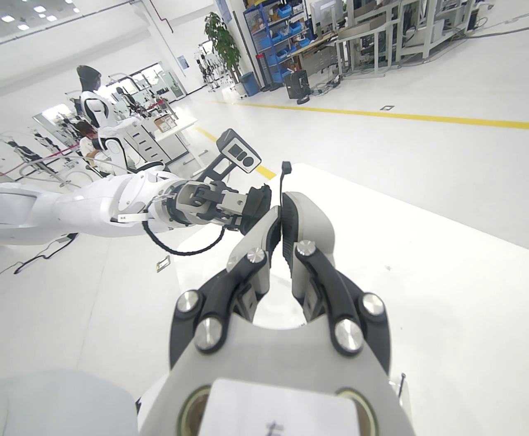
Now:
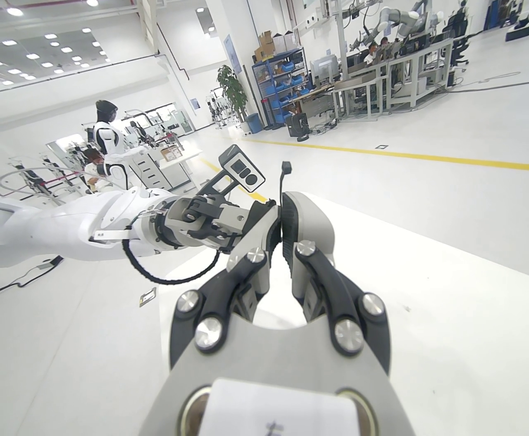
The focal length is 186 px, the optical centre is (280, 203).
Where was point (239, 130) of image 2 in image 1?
[234, 93]
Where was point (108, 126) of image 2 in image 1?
[95, 95]
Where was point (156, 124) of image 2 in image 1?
[143, 88]
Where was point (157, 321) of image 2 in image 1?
[175, 283]
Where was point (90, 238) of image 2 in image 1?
[111, 219]
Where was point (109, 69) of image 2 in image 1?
[81, 23]
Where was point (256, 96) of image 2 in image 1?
[249, 50]
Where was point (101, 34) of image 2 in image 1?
out of view
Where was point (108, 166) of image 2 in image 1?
[103, 140]
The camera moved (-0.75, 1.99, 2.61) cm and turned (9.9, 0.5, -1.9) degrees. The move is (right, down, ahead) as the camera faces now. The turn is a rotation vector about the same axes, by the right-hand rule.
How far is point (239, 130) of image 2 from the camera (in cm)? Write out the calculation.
In image 1: (234, 93)
Lens distortion: small
Without the rotation = (234, 93) rotated by (-9.9, -0.5, 1.9) degrees = (239, 131)
Shift in y = 131 - 130 = 1 px, too small to triangulate
Depth by eye ≈ 568.8 cm
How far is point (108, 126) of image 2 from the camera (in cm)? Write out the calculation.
In image 1: (95, 95)
Lens distortion: small
Without the rotation = (95, 95) rotated by (-9.9, -0.5, 1.9) degrees = (110, 128)
Shift in x = 110 - 108 = 2 px, too small to triangulate
Depth by eye ≈ 217.9 cm
